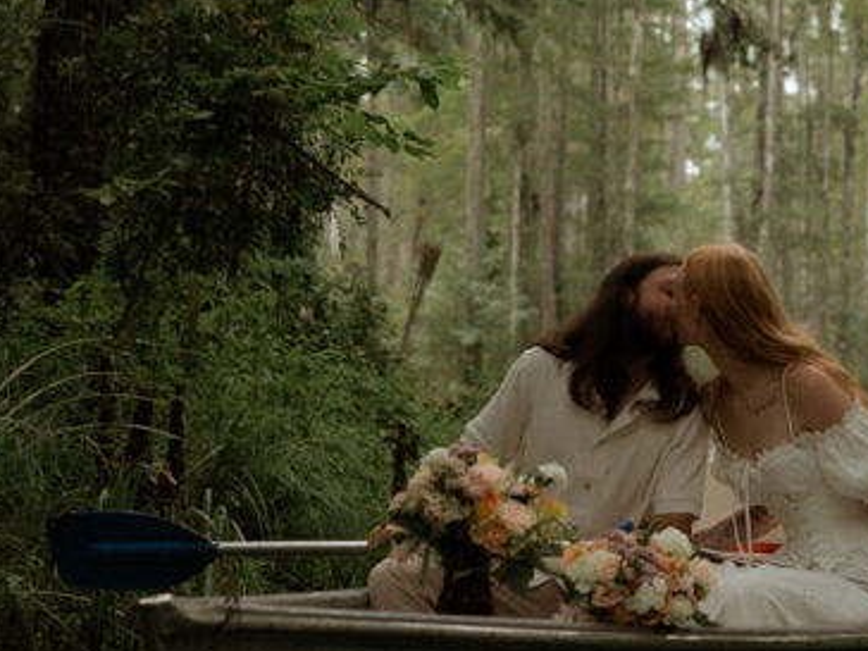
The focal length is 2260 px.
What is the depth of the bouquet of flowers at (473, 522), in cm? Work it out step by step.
Endpoints: (395, 495), (573, 536)
True span ≈ 36.0 cm
Span in pixels = √((573 − 395)² + (536 − 495)²) = 183 px
Distance = focal length × true span / span in pixels = 2260 × 36.0 / 183 = 444.6 cm
